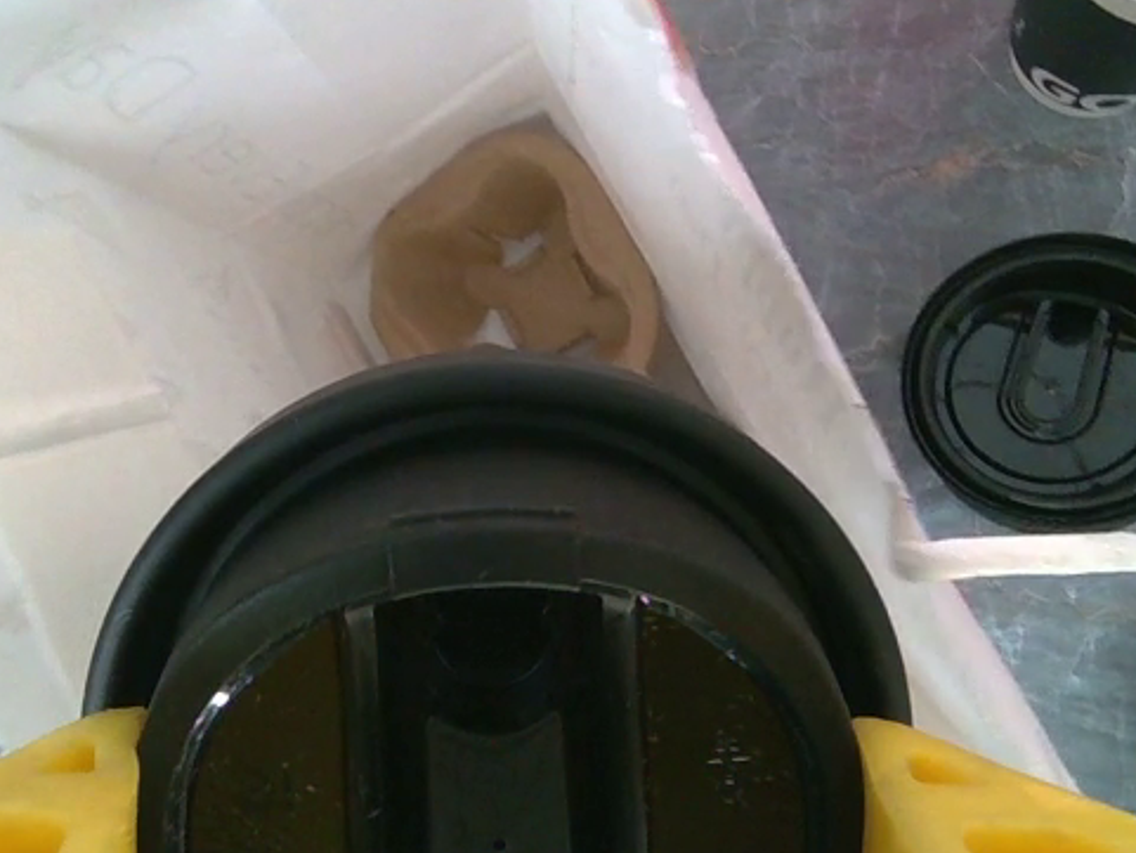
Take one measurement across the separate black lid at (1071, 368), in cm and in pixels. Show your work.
Real size ≈ 9.2 cm
Opposite edges: (1071, 235), (1071, 530)
Apparent size = 530 - 235 = 295 px
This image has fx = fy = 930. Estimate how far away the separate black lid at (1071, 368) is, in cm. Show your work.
Distance from the camera = focal length · real size / apparent size = 930 · 9.2 / 295 = 29.0 cm
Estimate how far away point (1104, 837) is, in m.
0.07
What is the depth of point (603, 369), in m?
0.10
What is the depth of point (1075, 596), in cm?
34.1
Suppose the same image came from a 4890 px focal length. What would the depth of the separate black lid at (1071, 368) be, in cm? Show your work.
Distance from the camera = focal length · real size / apparent size = 4890 · 9.2 / 295 = 152.5 cm
